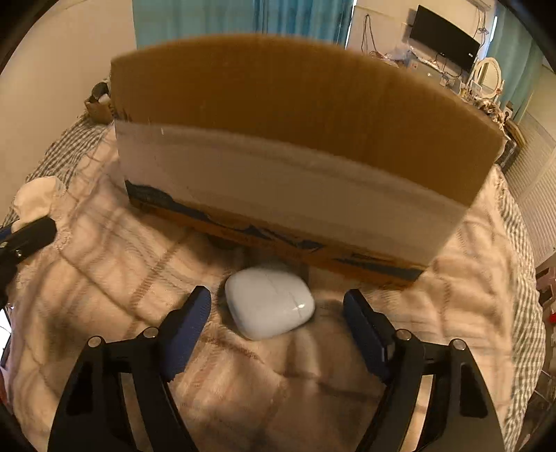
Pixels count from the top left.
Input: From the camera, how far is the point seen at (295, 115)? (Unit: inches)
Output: ~2.6in
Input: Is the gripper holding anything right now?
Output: No, its fingers are open and not holding anything.
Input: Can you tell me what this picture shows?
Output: A small rounded white object lies on rumpled brown fabric between two black gripper fingers, with a large brown and white object behind it and curtains in the background.
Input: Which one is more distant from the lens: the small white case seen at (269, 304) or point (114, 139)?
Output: point (114, 139)
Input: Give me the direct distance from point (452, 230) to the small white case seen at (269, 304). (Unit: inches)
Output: ~4.0in
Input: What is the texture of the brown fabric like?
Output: The brown fabric looks soft and is rumpled with many creases.
